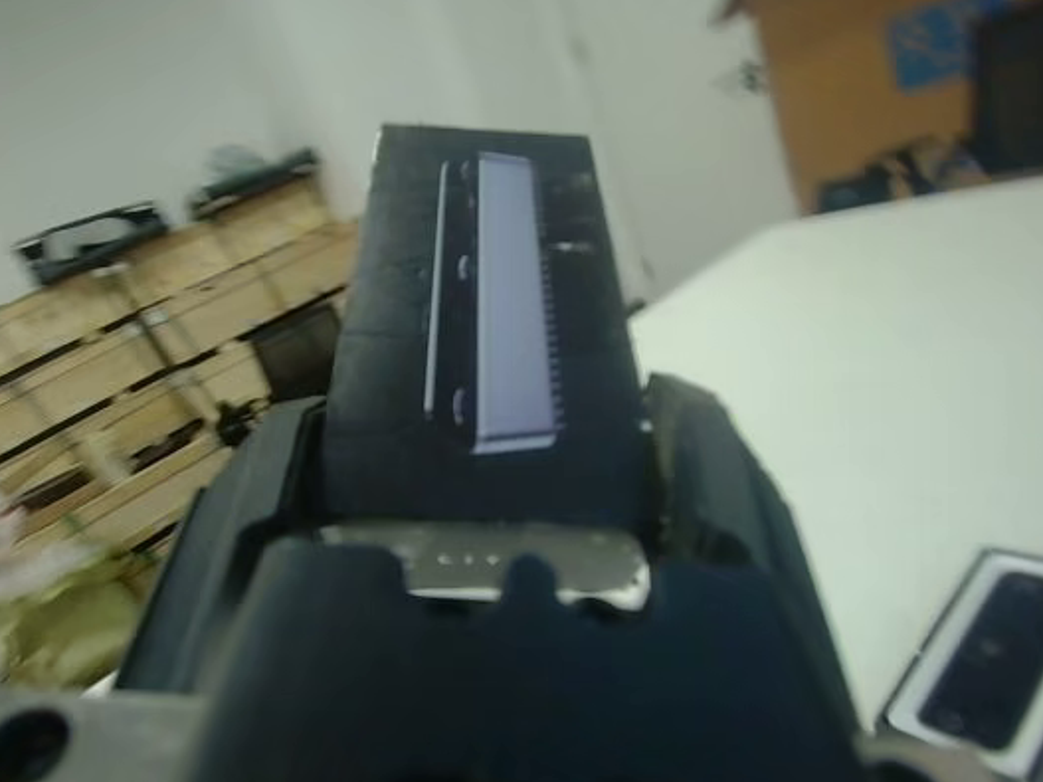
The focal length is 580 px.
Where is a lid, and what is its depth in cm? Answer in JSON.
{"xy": [487, 297], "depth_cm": 11.0}
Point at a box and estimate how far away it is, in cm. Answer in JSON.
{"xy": [1004, 656], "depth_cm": 20.5}
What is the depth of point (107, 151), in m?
2.21
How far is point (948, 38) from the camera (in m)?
1.30
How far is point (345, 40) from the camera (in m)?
2.17
